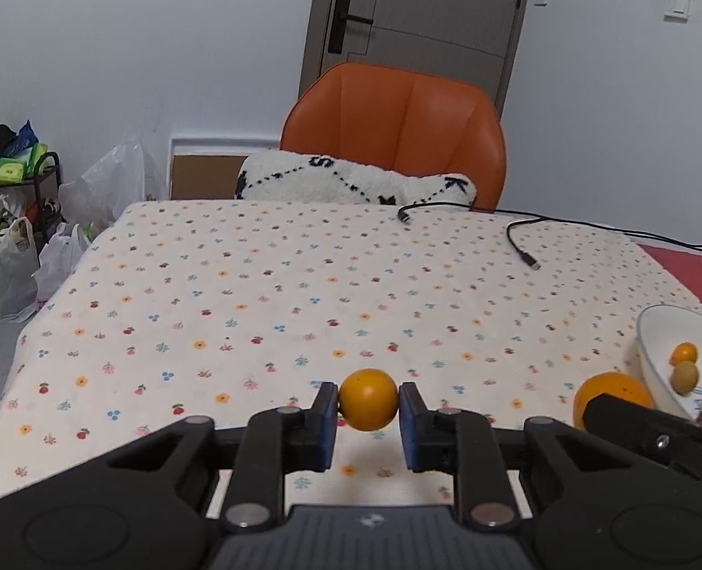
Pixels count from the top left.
front-most of the surface at (262, 336), the surface at (504, 315)	The surface at (262, 336).
the surface at (383, 50) camera depth	1440 mm.
the surface at (338, 70) z-depth	846 mm.
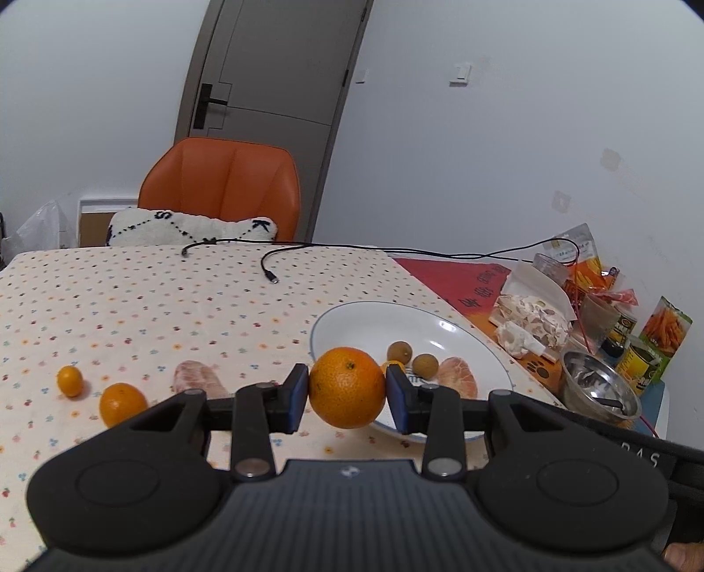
front-most of the surface at (447, 369), the surface at (519, 405)	The surface at (519, 405).
the surface at (388, 94) camera depth	1326 mm.
the surface at (209, 106) z-depth	1299 mm.
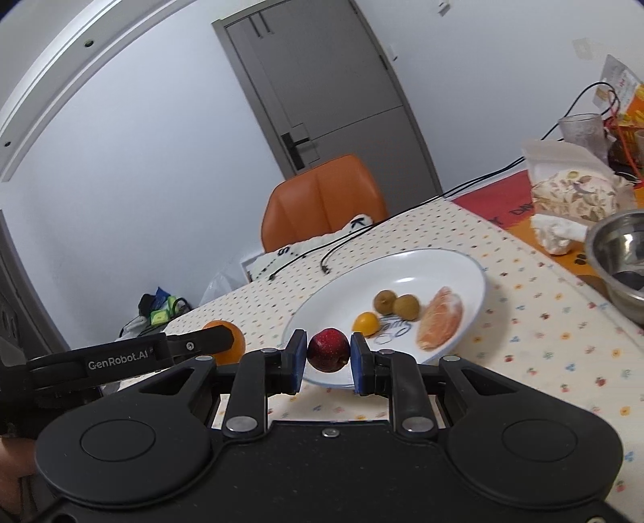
front-most of the surface at (302, 59), the surface at (539, 441)	The surface at (539, 441).
the surface at (407, 202) camera depth	1817 mm.
the surface at (389, 311) z-depth	305 mm.
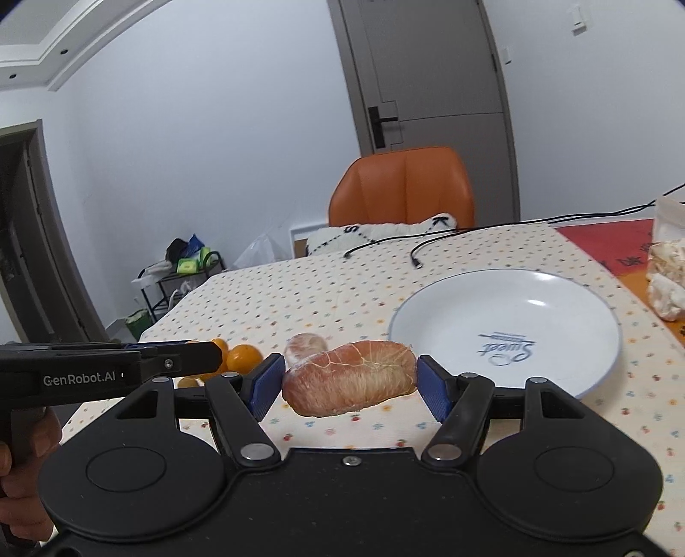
front-most of the surface at (98, 258), the surface at (431, 19)	The surface at (431, 19).
the surface at (452, 91) camera depth	1446 mm.
the surface at (169, 285) z-depth	1957 mm.
